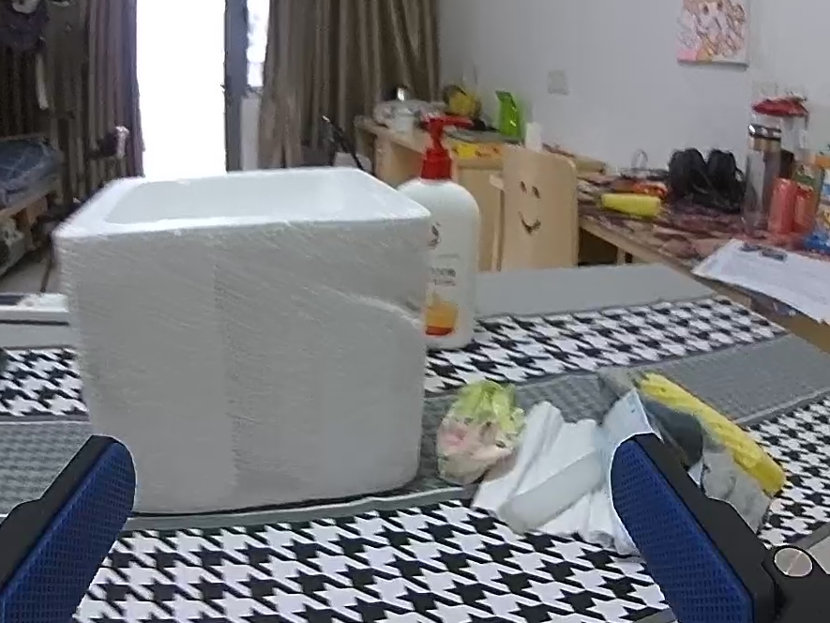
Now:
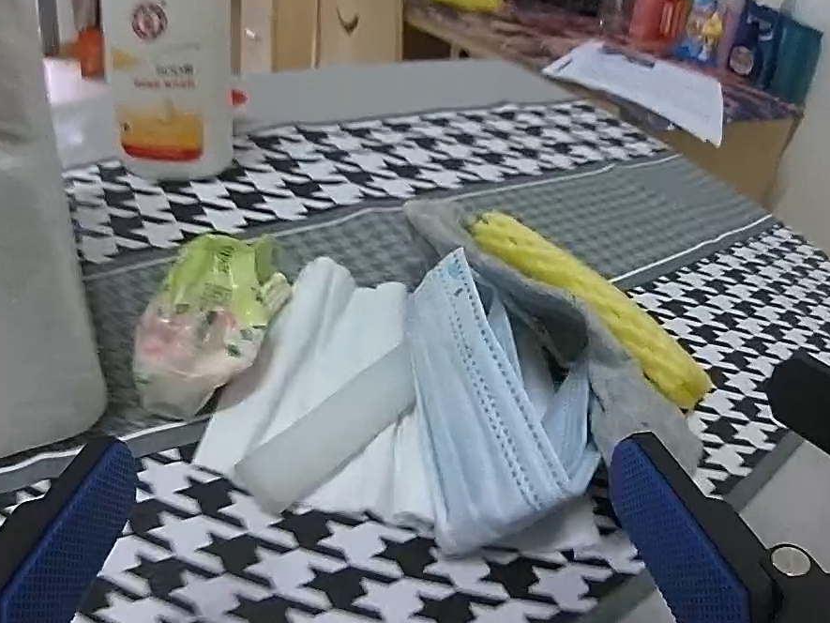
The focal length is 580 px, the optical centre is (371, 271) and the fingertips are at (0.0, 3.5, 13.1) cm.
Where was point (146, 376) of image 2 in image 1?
[446, 456]
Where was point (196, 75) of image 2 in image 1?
[456, 276]
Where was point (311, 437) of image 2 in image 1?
[542, 497]
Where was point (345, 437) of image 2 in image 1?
[561, 498]
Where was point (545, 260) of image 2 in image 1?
[682, 401]
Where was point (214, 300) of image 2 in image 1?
[487, 417]
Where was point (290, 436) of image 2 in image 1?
[529, 495]
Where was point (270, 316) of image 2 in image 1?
[517, 430]
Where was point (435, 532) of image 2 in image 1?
[613, 547]
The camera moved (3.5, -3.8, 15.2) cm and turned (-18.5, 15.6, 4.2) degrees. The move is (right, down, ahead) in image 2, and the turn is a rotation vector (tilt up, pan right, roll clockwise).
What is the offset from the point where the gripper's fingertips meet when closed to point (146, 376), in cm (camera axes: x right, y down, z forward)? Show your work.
Match in image 1: (446, 456)
Lens distortion: too large to triangulate
Estimated depth ≈ 19.0 cm
Right of the camera ≈ -7.9 cm
Down from the camera ≈ 3.7 cm
From the fingertips = (right, down, depth) − fingertips = (-7.9, 3.7, 19.0) − (0.0, 3.5, 13.1) = (-7.9, 0.2, 5.9) cm
If I closed now, would that point be between the fingertips? no
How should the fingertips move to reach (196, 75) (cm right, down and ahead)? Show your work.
Match in image 1: (456, 276)
Lens distortion: too large to triangulate
Estimated depth ≈ 30.4 cm
Right of the camera ≈ -9.9 cm
Down from the camera ≈ -11.1 cm
From the fingertips = (right, down, depth) − fingertips = (-9.9, -11.1, 30.4) − (0.0, 3.5, 13.1) = (-9.9, -14.6, 17.3) cm
If I closed now, would that point be between the fingertips? no
